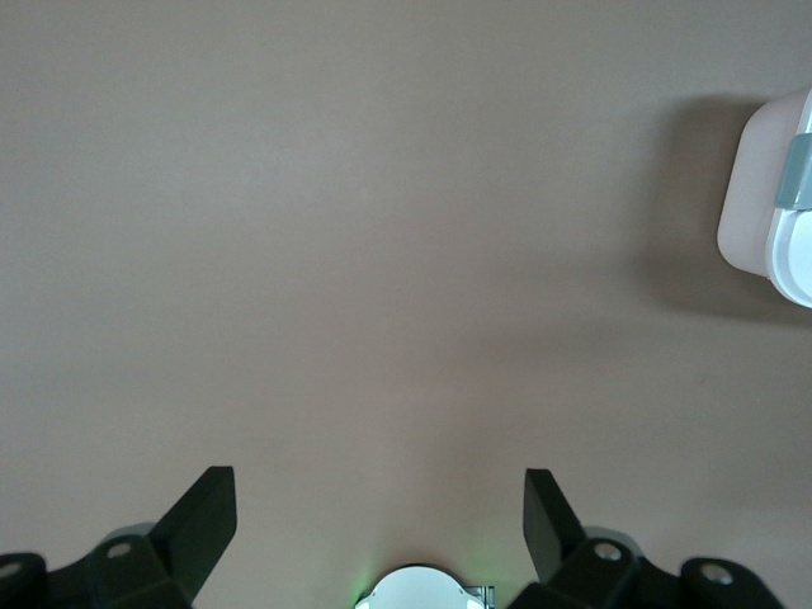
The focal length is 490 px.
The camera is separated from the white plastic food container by 467 millimeters.
